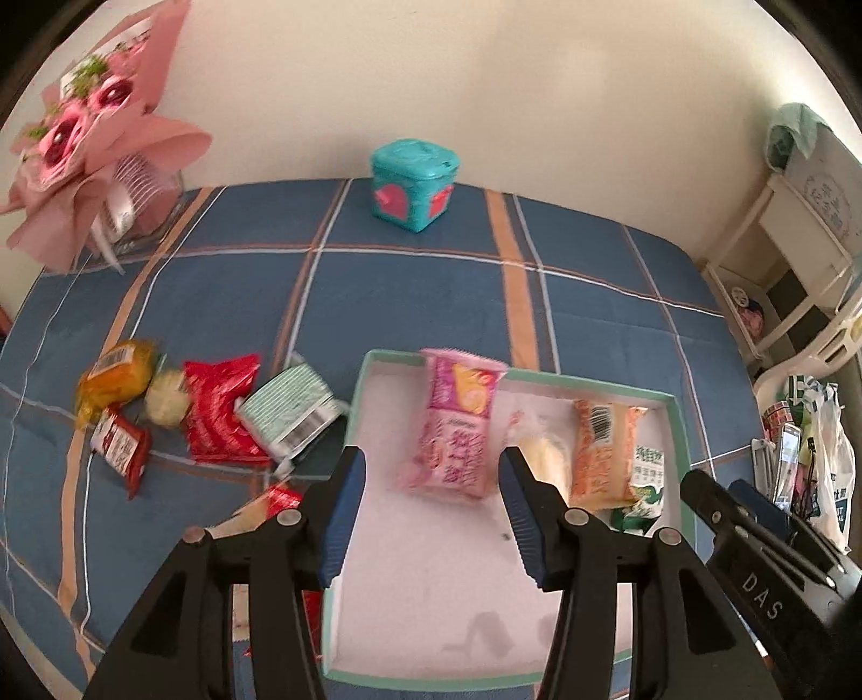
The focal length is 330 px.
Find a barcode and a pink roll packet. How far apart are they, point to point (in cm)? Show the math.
Barcode: at (599, 417), depth ≈ 23.5 cm
Pink roll packet: at (450, 462), depth ≈ 20.2 cm
Difference in the image plane ≈ 12.3 cm
Depth difference = 23.5 - 20.2 = 3.3 cm
Distance = sqrt(difference in the image plane^2 + depth difference^2) = sqrt(12.3^2 + 3.3^2) = 12.7 cm
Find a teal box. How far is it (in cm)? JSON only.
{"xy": [414, 173], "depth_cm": 28.8}
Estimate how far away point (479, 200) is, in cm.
40.8
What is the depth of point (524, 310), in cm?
31.4
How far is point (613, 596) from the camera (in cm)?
4.7
